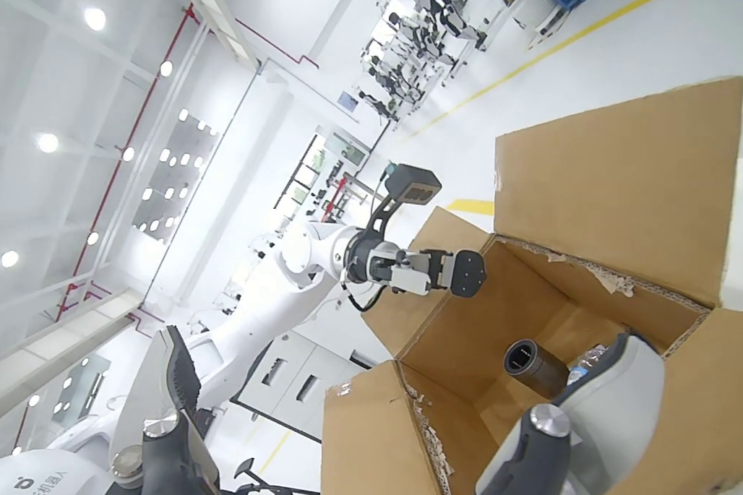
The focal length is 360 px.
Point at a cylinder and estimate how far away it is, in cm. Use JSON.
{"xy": [531, 364], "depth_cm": 41.5}
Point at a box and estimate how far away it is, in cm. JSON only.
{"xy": [619, 165], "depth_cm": 23.9}
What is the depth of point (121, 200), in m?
5.124
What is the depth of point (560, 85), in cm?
221.3
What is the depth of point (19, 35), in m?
2.859
